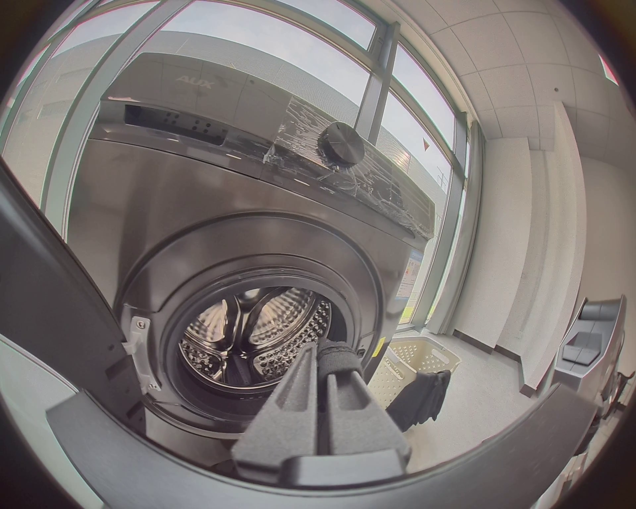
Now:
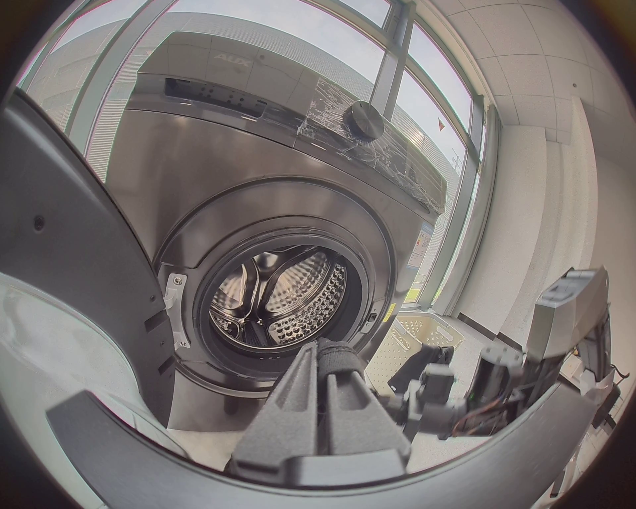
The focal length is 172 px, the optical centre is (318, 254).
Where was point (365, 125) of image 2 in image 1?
[342, 149]
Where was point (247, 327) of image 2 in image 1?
[230, 361]
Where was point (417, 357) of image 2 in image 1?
[413, 386]
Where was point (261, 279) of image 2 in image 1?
[243, 311]
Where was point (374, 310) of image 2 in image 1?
[362, 346]
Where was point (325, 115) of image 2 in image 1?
[296, 140]
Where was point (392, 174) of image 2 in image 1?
[375, 201]
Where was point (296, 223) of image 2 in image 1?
[266, 263]
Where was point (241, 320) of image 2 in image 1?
[224, 353]
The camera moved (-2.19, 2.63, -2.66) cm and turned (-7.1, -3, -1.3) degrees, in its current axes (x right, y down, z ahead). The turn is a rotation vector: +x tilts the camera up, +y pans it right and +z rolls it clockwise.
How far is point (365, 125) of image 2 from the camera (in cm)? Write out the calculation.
Same point in image 1: (342, 149)
Lens distortion: too large to triangulate
Depth by eye ≈ 19.3 cm
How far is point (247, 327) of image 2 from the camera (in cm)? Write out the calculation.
Same point in image 1: (230, 361)
Lens distortion: too large to triangulate
Depth by eye ≈ 54.1 cm
